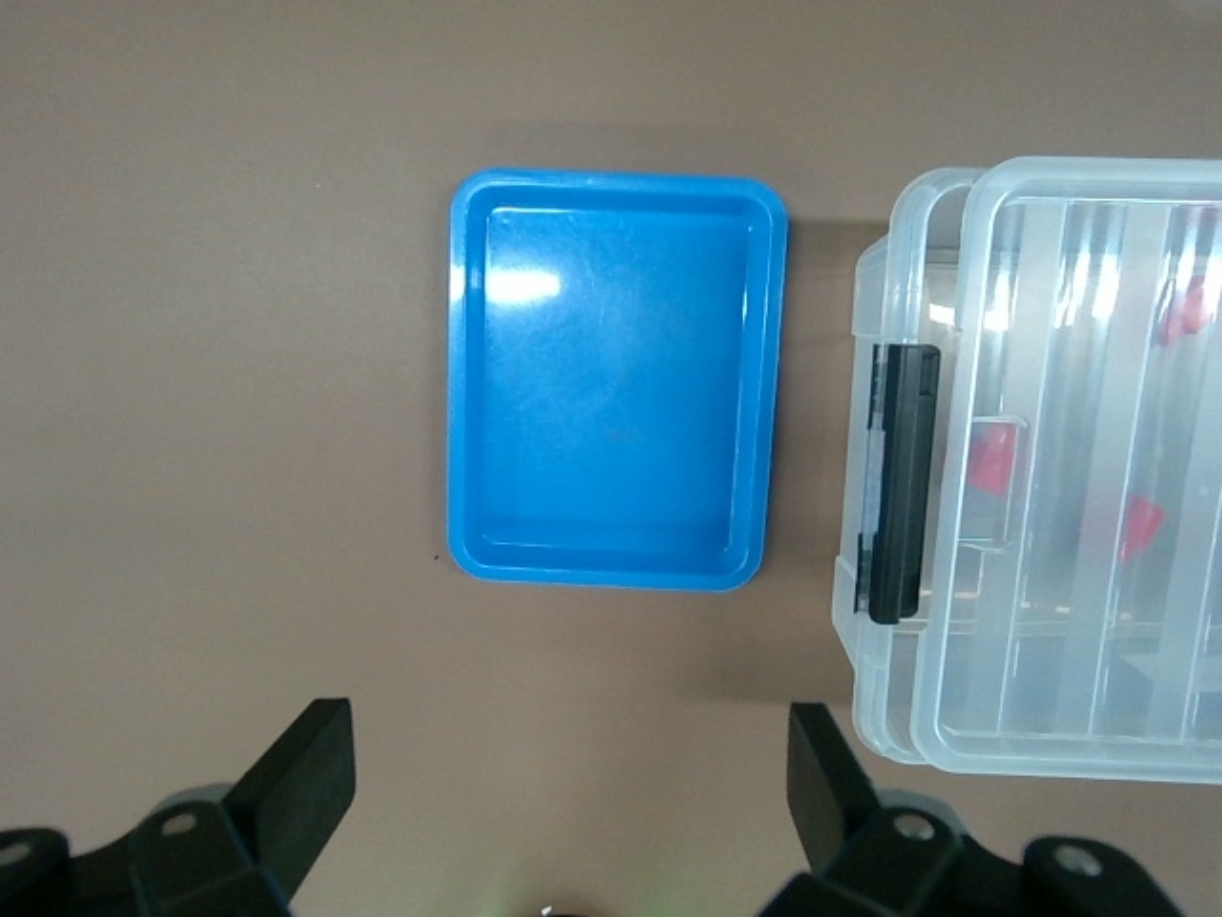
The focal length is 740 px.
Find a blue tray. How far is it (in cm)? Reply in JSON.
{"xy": [617, 297], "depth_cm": 61.2}
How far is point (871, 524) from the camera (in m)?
0.482
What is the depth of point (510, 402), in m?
0.628
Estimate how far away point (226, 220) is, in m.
0.606
